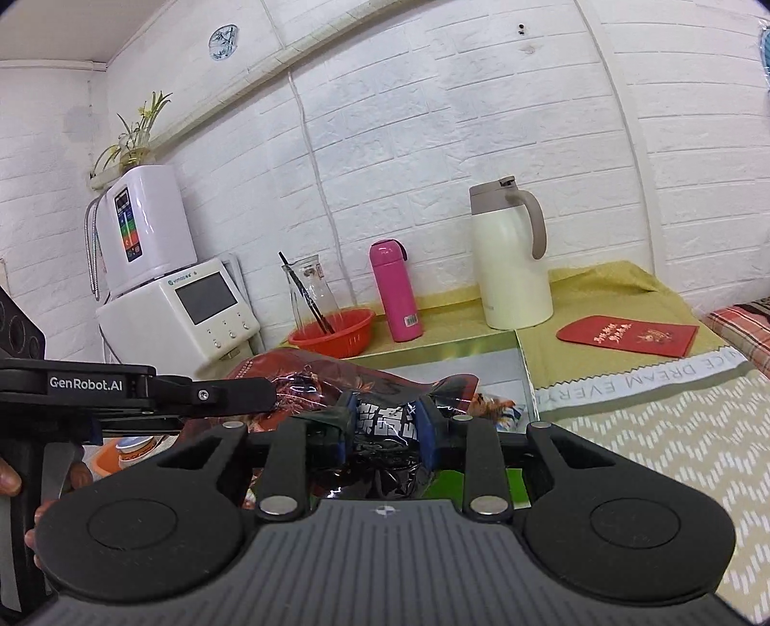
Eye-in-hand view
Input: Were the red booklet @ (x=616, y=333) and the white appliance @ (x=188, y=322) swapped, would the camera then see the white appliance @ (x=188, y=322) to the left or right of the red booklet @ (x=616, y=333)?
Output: right
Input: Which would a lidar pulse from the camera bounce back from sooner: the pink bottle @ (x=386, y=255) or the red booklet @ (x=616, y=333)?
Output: the red booklet
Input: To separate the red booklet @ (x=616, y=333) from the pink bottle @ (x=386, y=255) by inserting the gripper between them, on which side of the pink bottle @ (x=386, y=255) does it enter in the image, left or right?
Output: right
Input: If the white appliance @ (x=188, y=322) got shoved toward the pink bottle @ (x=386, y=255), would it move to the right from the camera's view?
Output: yes
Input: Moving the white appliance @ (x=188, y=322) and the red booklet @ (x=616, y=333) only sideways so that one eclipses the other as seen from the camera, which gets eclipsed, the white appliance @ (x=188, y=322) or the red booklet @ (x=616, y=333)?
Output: the white appliance
